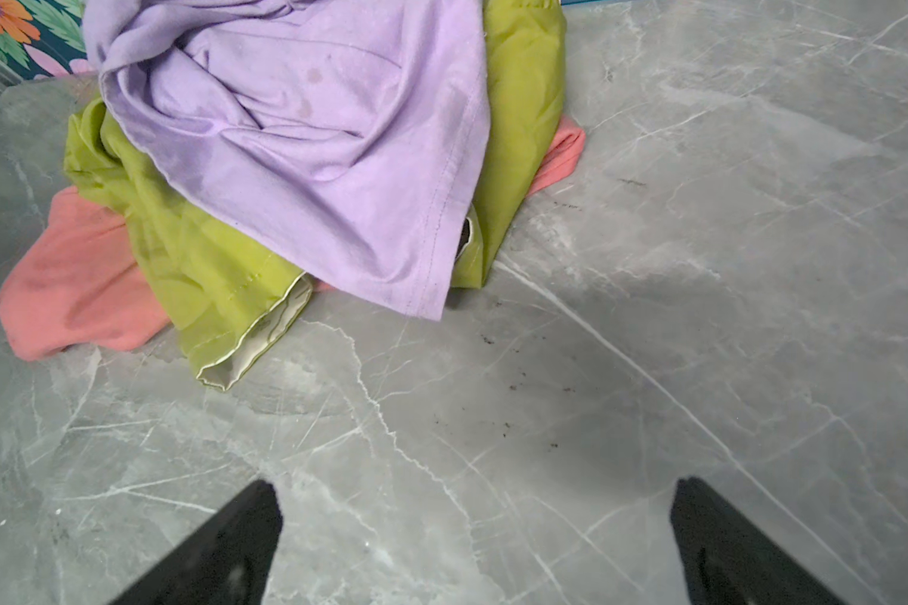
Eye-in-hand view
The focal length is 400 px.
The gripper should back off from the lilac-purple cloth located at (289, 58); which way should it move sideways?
right
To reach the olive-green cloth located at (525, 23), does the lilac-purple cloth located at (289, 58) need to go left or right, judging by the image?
right
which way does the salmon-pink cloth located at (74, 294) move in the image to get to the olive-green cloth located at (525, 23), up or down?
up
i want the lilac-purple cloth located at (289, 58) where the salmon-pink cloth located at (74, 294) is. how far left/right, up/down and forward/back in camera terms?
left 14.7 cm / down 13.3 cm / forward 1.8 cm
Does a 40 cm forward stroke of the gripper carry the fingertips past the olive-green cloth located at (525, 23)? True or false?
true
